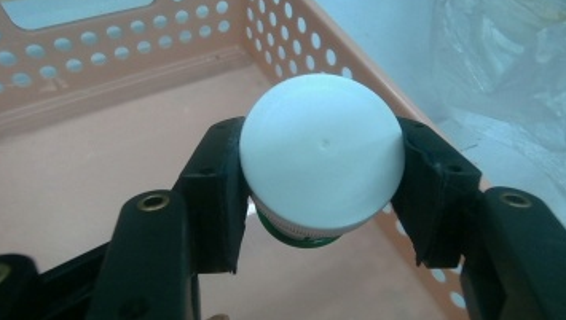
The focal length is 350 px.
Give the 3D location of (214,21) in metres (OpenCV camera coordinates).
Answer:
(-0.049, -0.101, 0.256)

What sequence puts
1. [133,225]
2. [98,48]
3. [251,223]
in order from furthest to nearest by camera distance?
[98,48], [251,223], [133,225]

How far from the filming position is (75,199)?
8.00 inches

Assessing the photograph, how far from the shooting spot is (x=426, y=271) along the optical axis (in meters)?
0.182

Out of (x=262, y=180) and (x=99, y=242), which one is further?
(x=99, y=242)

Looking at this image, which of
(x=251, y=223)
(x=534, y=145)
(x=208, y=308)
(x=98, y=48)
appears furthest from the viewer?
(x=534, y=145)

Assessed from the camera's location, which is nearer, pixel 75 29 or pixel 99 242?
pixel 99 242

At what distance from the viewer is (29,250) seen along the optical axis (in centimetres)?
18.5

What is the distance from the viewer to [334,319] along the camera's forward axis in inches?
7.07

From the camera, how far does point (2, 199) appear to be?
20.0 centimetres

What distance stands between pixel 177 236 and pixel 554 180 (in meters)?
0.278

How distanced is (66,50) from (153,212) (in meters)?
0.197

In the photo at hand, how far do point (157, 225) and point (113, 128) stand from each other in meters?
0.185

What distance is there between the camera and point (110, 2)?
30.3cm

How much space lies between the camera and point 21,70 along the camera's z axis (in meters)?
0.215

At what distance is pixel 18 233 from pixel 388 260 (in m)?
0.204

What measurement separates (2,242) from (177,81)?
0.142m

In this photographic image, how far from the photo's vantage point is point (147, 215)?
0.243 feet

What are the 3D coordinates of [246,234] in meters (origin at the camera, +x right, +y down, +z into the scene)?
(-0.021, 0.043, 0.200)

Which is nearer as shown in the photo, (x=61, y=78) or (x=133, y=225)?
(x=133, y=225)

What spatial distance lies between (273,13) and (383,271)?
0.569 feet

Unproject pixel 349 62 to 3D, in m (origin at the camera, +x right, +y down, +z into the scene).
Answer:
(0.034, -0.049, 0.176)

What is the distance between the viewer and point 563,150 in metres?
0.256
